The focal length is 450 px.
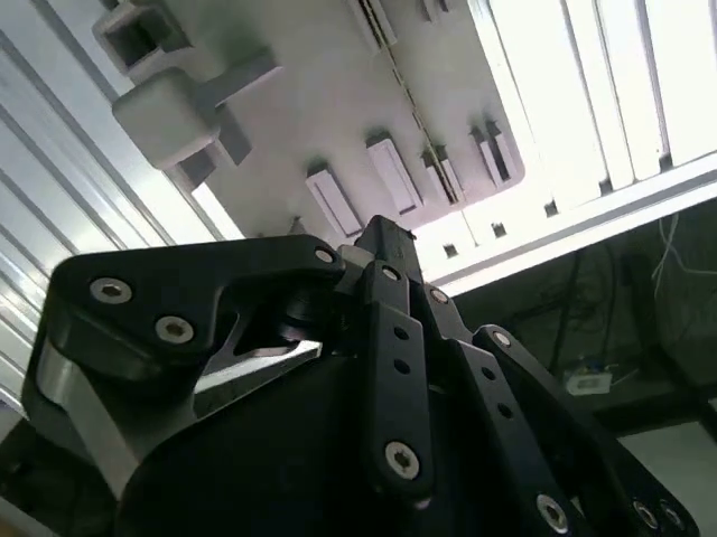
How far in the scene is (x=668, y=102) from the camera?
284mm

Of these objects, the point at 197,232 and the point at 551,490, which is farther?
the point at 197,232

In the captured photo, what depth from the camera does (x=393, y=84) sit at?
11.02 inches

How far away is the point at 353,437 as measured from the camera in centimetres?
7.0

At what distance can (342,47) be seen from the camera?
0.886 ft

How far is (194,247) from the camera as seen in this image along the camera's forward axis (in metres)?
0.094

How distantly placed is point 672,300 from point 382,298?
1.573 meters

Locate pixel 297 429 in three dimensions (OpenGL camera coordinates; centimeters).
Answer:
(-1.0, -2.6, -7.1)

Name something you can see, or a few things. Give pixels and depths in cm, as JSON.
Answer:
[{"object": "plate", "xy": [301, 102], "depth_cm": 28.8}]

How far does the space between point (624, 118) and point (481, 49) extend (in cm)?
11.0

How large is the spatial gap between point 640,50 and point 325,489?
1.045ft

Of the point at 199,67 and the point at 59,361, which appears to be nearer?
the point at 59,361

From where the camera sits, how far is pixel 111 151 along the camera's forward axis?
0.320m

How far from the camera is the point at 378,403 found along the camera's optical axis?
7.3 centimetres

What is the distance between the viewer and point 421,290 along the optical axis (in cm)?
13.0

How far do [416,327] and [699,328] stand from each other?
1704mm

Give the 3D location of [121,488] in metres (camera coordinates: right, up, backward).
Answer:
(-0.035, -0.034, -0.066)

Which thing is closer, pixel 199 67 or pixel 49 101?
pixel 199 67
